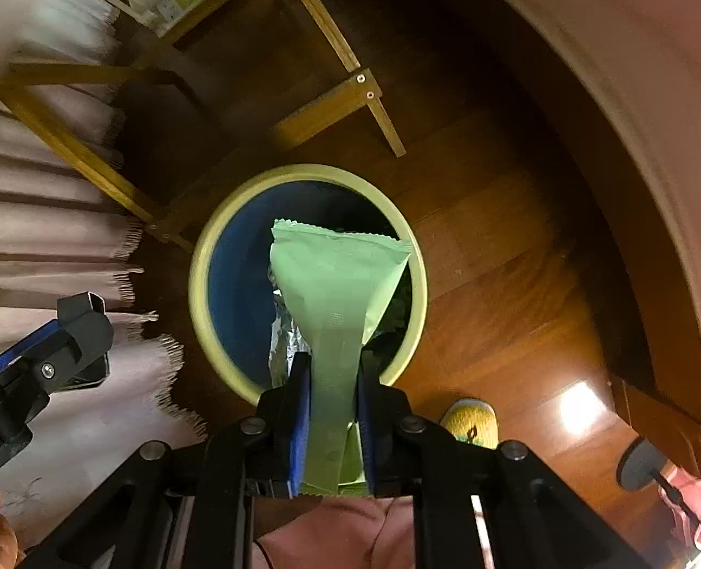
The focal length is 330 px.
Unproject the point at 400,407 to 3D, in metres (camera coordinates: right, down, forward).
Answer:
(0.014, 0.035, 0.088)

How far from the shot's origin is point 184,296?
590 mm

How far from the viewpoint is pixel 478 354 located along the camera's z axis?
1.558ft

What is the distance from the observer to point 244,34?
579 mm

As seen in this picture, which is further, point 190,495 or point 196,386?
point 196,386

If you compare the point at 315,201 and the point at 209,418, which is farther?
the point at 209,418

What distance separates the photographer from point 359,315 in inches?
5.06

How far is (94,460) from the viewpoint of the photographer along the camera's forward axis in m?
0.319

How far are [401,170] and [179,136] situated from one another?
50.8 cm

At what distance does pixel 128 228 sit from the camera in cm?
53.1

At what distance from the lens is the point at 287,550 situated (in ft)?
0.917

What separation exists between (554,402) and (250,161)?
58.4cm

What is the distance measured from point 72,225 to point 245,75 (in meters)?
0.464

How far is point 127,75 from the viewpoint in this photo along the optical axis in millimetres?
463

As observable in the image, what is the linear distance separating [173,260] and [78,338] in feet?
1.679

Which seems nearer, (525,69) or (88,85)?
(525,69)

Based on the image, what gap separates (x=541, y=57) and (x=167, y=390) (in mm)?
732

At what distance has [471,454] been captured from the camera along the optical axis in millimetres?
73

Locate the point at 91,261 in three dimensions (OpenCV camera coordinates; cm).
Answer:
(-48.4, -3.8, 48.5)

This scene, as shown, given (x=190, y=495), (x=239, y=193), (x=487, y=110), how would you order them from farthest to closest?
1. (x=487, y=110)
2. (x=239, y=193)
3. (x=190, y=495)

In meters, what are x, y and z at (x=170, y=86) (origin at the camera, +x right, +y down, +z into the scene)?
(-0.446, -0.492, 0.632)

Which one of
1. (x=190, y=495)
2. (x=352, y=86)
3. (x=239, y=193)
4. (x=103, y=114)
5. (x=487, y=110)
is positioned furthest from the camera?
(x=103, y=114)

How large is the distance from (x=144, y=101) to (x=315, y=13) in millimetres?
651
